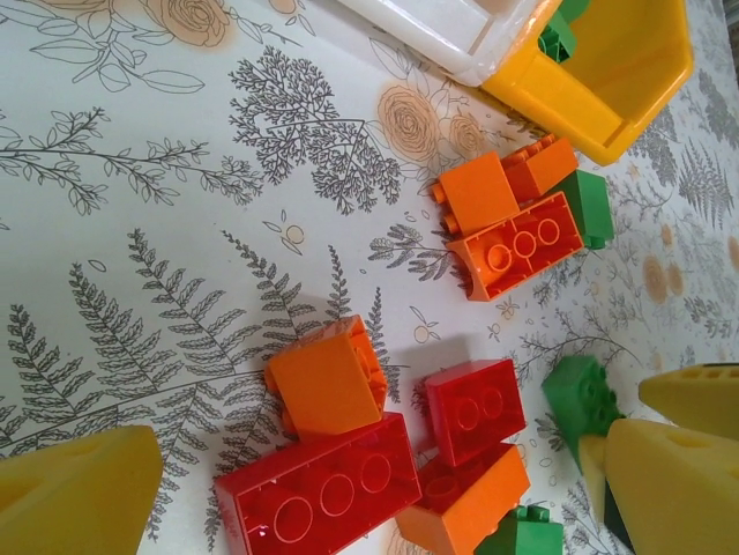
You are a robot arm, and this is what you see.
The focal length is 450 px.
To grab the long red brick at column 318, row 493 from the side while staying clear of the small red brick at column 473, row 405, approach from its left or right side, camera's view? left
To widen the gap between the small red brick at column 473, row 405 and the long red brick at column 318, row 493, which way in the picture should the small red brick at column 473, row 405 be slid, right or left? right
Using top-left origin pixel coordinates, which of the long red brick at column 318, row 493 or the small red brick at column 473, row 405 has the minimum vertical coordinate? the small red brick
